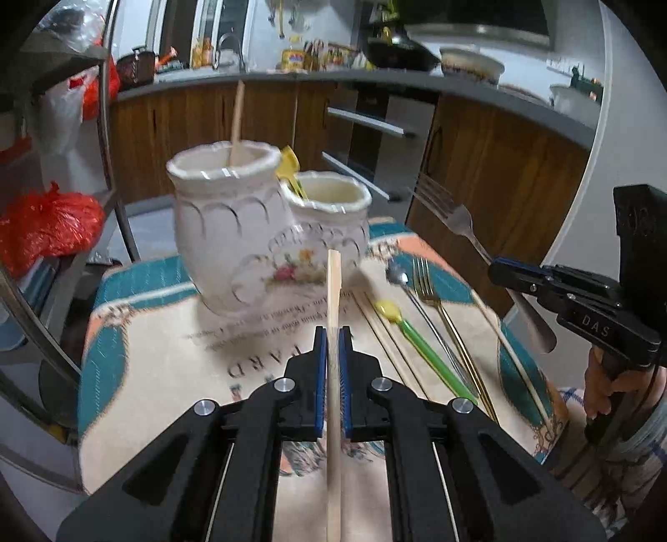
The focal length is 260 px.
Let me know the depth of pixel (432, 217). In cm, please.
65.1 cm
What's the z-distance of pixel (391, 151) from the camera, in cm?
72.6 cm
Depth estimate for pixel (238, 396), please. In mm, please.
161 mm
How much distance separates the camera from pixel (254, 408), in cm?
6.8 cm
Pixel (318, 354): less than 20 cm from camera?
yes
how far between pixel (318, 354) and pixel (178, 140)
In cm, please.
152.8 cm
